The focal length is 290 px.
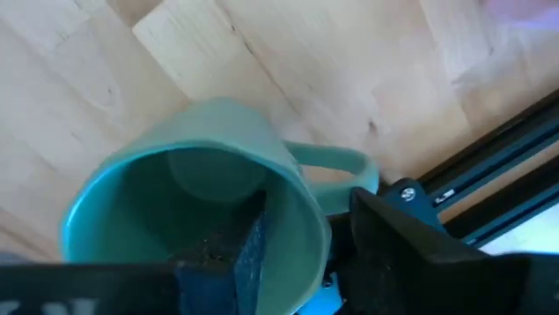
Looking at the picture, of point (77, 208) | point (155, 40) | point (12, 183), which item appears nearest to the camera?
point (77, 208)

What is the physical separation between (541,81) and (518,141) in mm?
42

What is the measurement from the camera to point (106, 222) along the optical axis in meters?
0.108

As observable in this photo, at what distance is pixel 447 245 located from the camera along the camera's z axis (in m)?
0.065

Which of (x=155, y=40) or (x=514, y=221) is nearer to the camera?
(x=155, y=40)

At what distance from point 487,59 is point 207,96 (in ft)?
0.579

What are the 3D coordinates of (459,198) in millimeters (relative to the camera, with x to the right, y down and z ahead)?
(130, 29, 205)

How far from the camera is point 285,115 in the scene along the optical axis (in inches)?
7.07

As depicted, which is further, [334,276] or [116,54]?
[334,276]

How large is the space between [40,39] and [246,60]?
0.106m

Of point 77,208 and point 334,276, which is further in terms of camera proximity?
point 334,276

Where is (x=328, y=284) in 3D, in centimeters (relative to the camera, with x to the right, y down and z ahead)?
(3.5, 8.9, 20.1)

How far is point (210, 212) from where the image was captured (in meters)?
0.186

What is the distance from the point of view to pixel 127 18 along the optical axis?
15.0 cm

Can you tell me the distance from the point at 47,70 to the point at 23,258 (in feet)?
0.439

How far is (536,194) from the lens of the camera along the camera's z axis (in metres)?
0.210

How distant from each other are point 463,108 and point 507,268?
0.599 ft

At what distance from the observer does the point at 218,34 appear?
0.517ft

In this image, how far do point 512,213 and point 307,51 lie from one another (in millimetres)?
195

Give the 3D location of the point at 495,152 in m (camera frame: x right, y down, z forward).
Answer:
(0.149, -0.004, 0.196)

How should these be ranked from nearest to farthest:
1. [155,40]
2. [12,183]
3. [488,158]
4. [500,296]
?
1. [500,296]
2. [155,40]
3. [12,183]
4. [488,158]

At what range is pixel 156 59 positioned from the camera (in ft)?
0.521

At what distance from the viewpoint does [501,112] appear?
0.642ft
